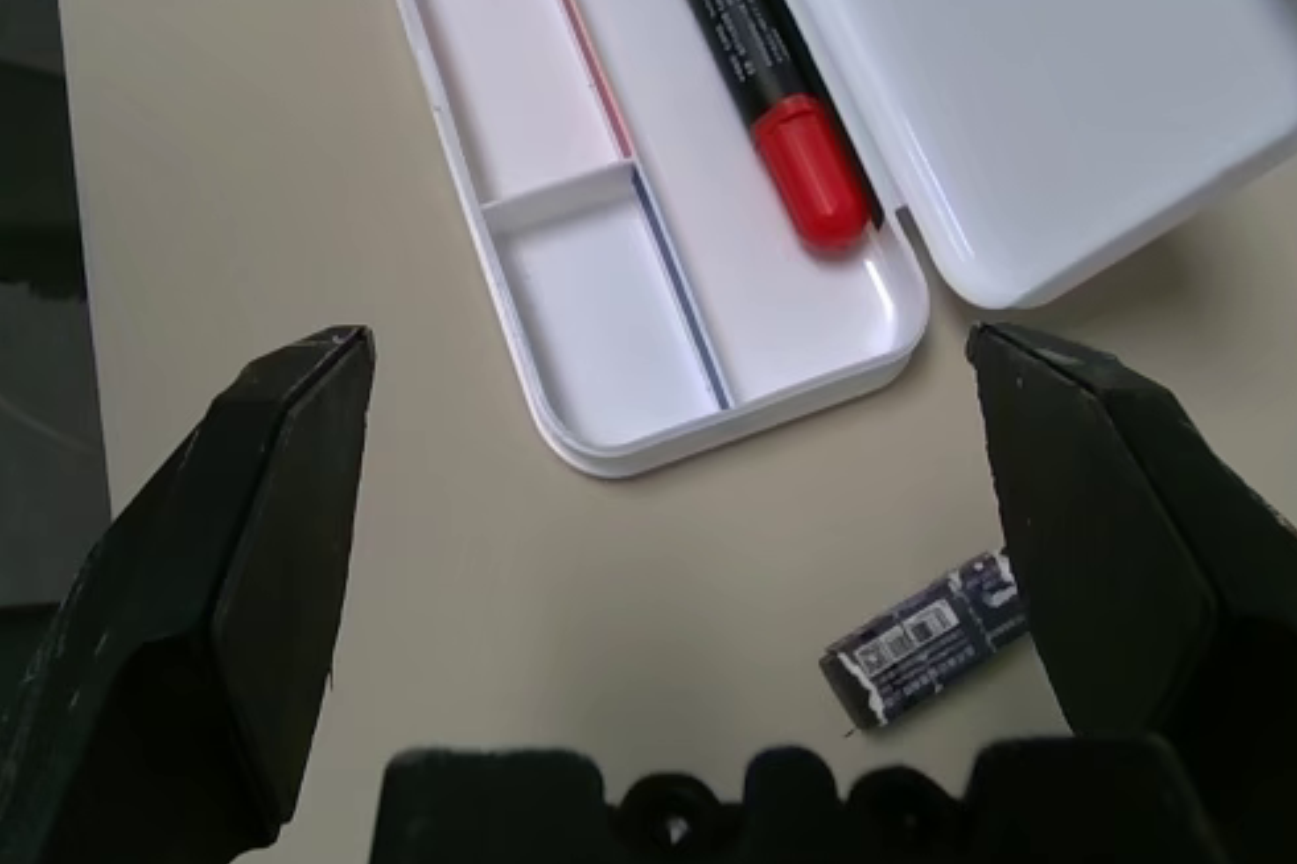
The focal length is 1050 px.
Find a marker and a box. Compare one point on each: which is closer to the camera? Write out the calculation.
Marker: pixel (799, 144), depth: about 23.0 cm
Box: pixel (1073, 11), depth: about 19.3 cm
Compare the depths: 19.3 < 23.0
Answer: box
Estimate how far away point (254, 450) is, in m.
0.090
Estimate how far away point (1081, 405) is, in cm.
9.6
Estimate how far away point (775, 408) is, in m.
0.216
